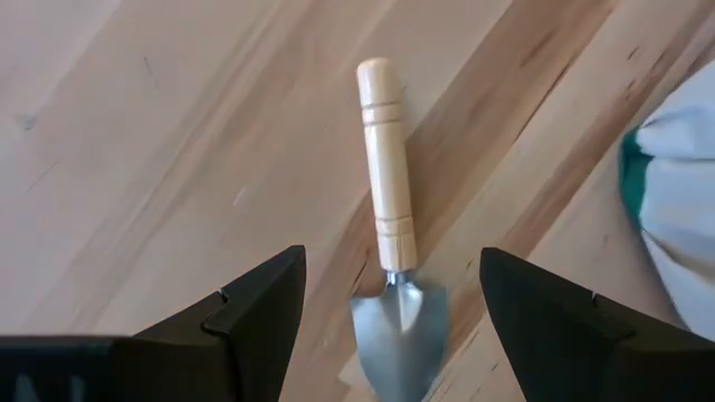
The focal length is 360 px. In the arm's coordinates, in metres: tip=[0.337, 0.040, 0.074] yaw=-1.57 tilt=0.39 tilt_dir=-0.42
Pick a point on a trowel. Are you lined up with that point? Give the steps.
Trowel: pixel (390, 223)
Going straight down, the gripper lands at: (357, 244)
Offset right in the image: about 0.012 m
Offset up in the image: about 0.010 m
Image right, in the arm's axes = (cos(yaw), sin(yaw)) = (cos(-1.57), sin(-1.57)) = (0.001, -1.000)
Image up, in the arm's axes = (-sin(yaw), cos(yaw)) = (1.000, 0.001)
Move = offset right * image right + offset up * image up = 0.012 * (0.001, -1.000) + 0.010 * (1.000, 0.001) = (0.010, -0.012) m
Target = tip + move = (0.337, 0.040) + (0.010, -0.012) = (0.347, 0.028) m
Distance to move = sqrt(0.010^2 + (-0.012)^2) = 0.016 m
Lined up (within 0.02 m)? 0.016 < 0.02, so yes
